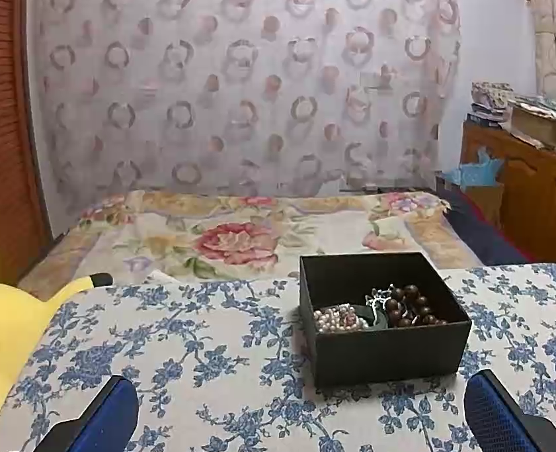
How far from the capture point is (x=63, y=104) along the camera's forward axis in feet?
6.360

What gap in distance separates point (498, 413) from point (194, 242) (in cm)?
118.6

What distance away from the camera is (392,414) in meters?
0.279

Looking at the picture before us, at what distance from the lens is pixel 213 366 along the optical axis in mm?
336

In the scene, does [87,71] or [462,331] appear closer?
[462,331]

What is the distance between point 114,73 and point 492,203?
205.3 cm

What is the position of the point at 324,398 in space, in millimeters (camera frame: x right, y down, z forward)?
(36, 135, 299)

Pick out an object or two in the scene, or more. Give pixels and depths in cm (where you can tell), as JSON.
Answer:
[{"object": "bed", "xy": [264, 229], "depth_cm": 130.2}, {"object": "black box", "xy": [386, 319]}, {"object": "white pearl strand", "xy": [336, 320]}]

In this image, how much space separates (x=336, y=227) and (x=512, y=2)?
197.7cm

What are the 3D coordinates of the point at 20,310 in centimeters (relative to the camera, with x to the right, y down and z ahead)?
(-41.3, 12.3, 54.4)

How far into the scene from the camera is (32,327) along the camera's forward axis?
53.6cm

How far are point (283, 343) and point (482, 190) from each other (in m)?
1.791

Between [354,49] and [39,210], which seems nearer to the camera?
[39,210]

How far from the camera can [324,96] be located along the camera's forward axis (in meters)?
2.099

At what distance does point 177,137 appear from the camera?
6.860 feet

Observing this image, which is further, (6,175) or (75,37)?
(75,37)

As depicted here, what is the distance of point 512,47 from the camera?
6.698 feet

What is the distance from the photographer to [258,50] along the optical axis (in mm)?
1979
